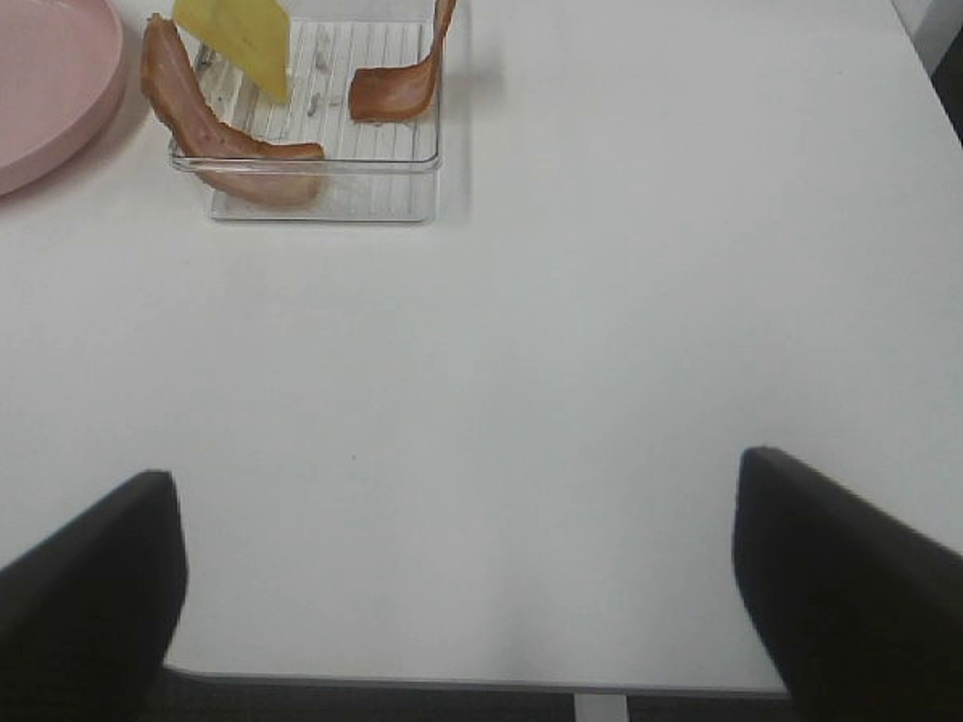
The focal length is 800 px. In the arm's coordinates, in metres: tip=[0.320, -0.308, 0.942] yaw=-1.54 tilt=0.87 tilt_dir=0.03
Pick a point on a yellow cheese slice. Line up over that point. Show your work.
Yellow cheese slice: at (227, 8)
Spot straight below the gripper: (431, 659)
Gap right in the image ≈ -0.115 m
Gap up in the image ≈ 0.334 m
Image right, in the arm's axes = (cos(yaw), sin(yaw)) = (cos(-1.54), sin(-1.54)) = (0.031, -1.000)
Image up, in the arm's axes = (-sin(yaw), cos(yaw)) = (1.000, 0.031)
Move = gap right * image right + gap up * image up = -0.115 * (0.031, -1.000) + 0.334 * (1.000, 0.031) = (0.330, 0.125) m
New position = tip + move = (0.320, -0.308) + (0.330, 0.125) = (0.650, -0.183) m
Length of the move = sqrt(0.330^2 + 0.125^2) = 0.353 m
Already lined up (within 0.02 m)? 0.353 >= 0.02, so no
